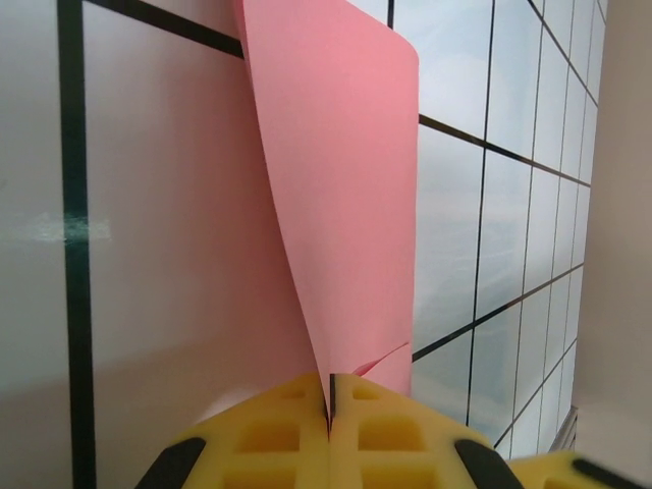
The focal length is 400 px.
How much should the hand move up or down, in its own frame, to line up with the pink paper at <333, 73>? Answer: Up 7 cm
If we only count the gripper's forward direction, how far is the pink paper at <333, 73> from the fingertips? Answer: Approximately 6 cm
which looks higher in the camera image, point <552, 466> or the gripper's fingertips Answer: The gripper's fingertips
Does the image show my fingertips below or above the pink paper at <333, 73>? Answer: Below
